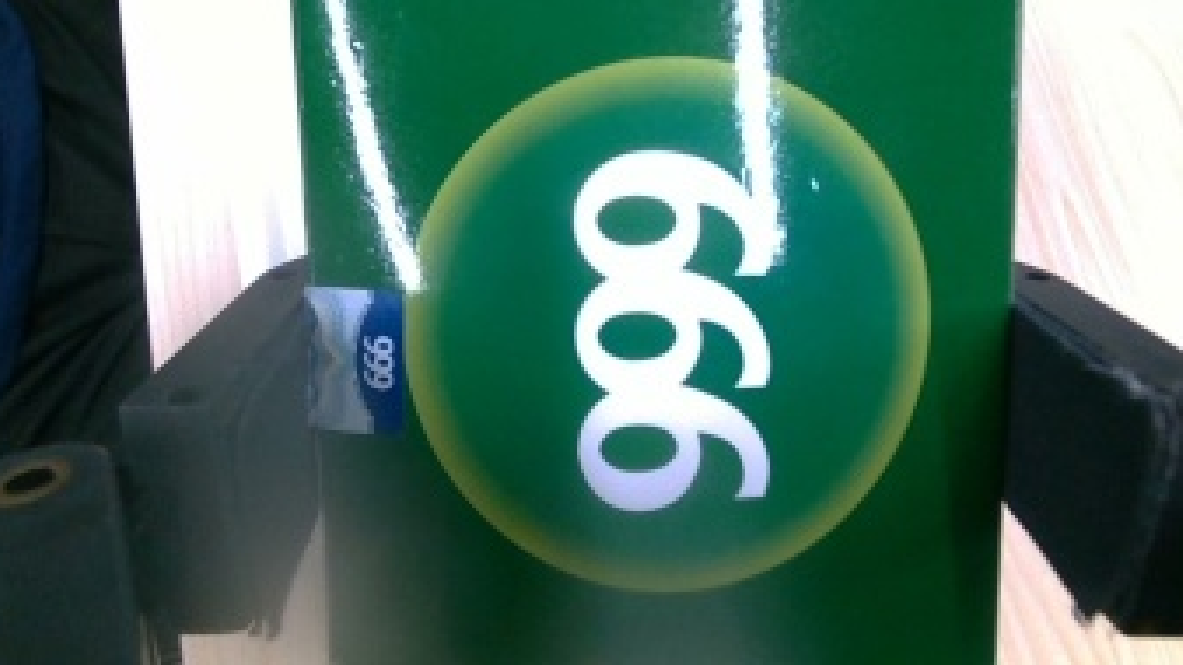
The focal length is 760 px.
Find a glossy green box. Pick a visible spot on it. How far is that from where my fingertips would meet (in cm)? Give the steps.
Where the fingertips would meet: pixel (643, 288), depth ≈ 11.2 cm
Glossy green box: pixel (659, 103), depth ≈ 7.6 cm
Forward = object depth - fingertip depth = 7.6 - 11.2 = -3.6 cm
Right of the fingertips ≈ -0.1 cm
Down from the fingertips ≈ -2.1 cm
Straight-line distance = √(forward² + right² + down²) = √((-3.6)² + (-0.1)² + (-2.1)²) = 4.2 cm
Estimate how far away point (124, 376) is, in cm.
38.6
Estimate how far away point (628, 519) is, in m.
0.081
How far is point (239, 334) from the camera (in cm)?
7.6
